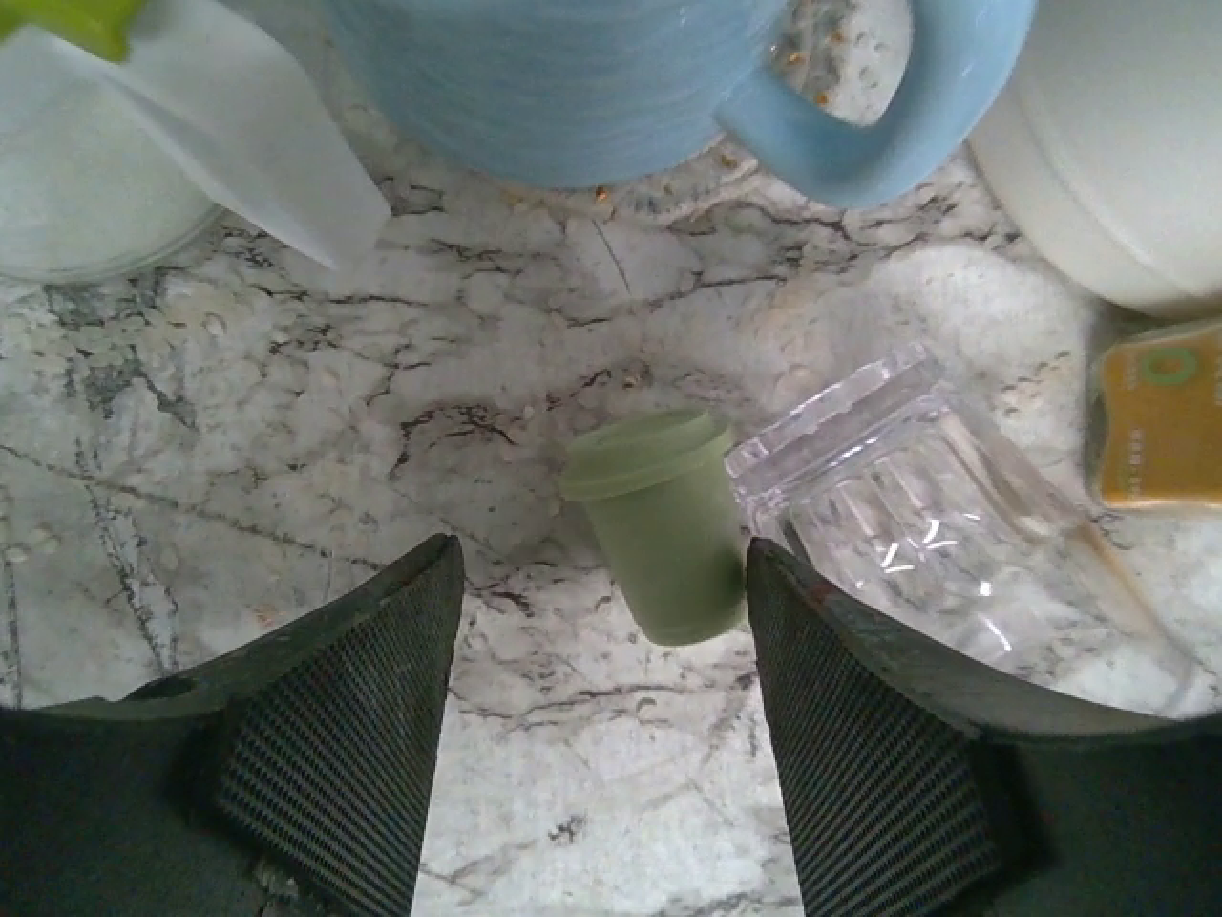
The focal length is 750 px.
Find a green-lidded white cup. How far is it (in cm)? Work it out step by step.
Location: (646, 476)
Endpoints: (596, 536), (738, 521)
Size in pixels = √((738 − 596)² + (536 − 521)²) = 143 px
Physical size ≈ 2.7 cm
Depth = focal length × physical size / size in pixels = 750 × 2.7 / 143 = 14.2 cm
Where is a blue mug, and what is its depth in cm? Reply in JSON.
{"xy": [545, 94], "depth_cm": 12.7}
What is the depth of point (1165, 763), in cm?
4.1
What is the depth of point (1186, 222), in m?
0.147
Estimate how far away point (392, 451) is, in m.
0.162
